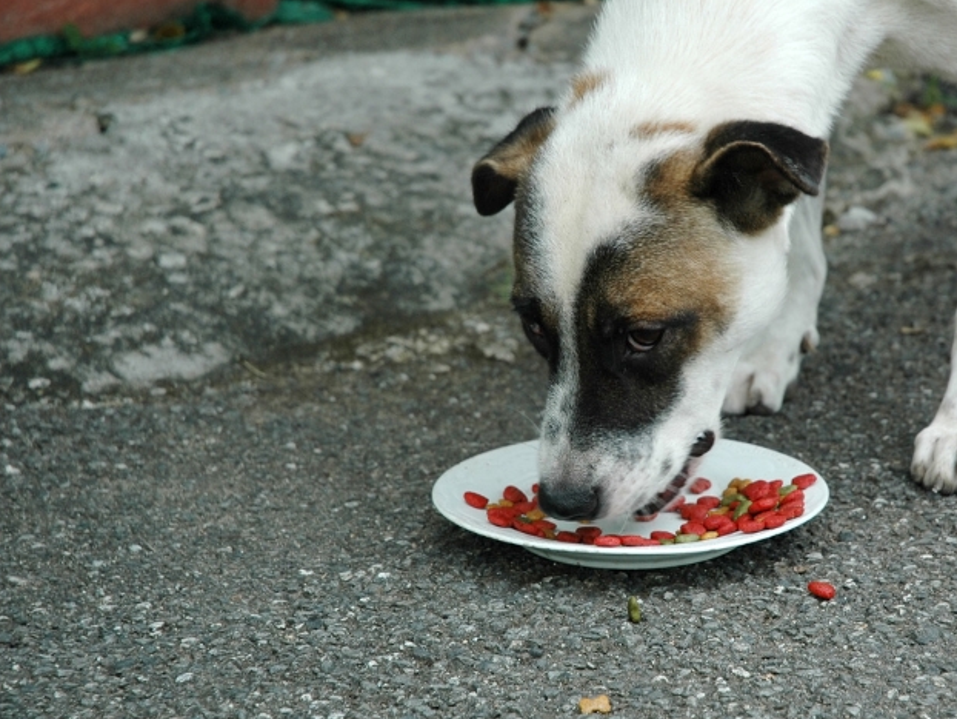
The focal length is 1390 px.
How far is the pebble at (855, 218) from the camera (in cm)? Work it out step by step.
Opposite edges: (838, 227), (873, 211)
True size ≈ 17.4 cm
Size in the image = √((873 - 838)² + (227 - 211)²) = 38 px
Depth = focal length × true size / size in the image = 1390 × 17.4 / 38 = 636.5 cm
